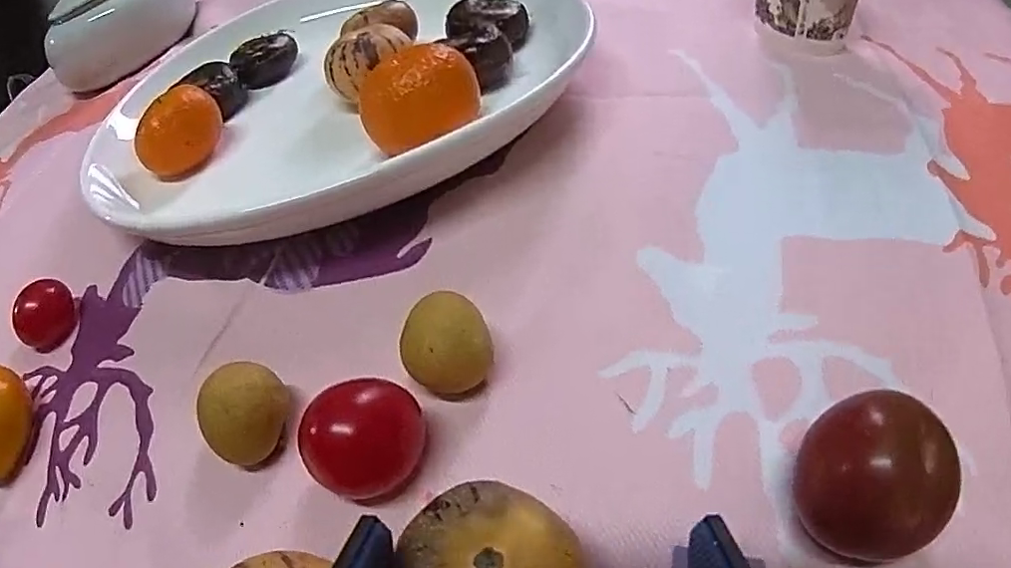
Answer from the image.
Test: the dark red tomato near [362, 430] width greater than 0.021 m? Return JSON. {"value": true}
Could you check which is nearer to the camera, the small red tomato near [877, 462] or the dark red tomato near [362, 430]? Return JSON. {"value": "small red tomato"}
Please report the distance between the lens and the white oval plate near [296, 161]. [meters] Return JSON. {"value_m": 0.240}
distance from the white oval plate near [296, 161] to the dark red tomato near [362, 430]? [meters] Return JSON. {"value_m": 0.158}
